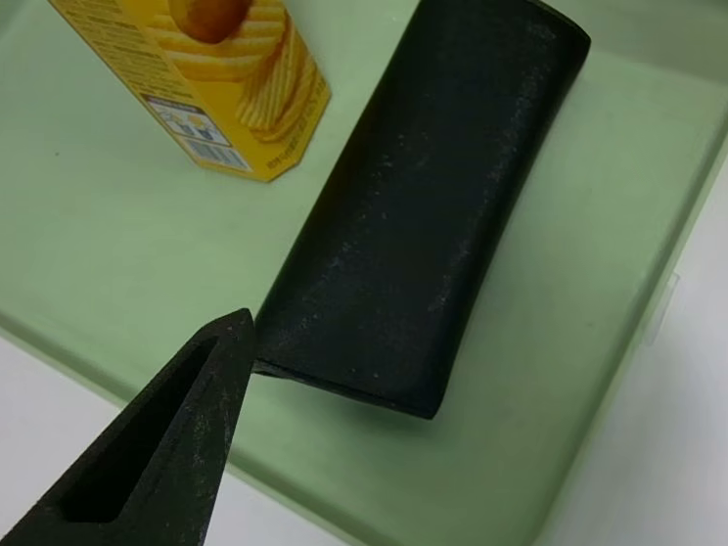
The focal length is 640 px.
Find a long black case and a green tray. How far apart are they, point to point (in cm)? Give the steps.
Long black case: pixel (421, 205), depth ≈ 22.2 cm
Green tray: pixel (54, 246), depth ≈ 29.3 cm
Difference in the image plane ≈ 17.3 cm
Depth difference = 29.3 - 22.2 = 7.1 cm
Straight-line distance = sqrt(difference in the image plane^2 + depth difference^2) = sqrt(17.3^2 + 7.1^2) = 18.7 cm
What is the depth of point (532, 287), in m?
0.243
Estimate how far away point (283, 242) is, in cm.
27.1
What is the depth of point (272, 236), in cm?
27.3
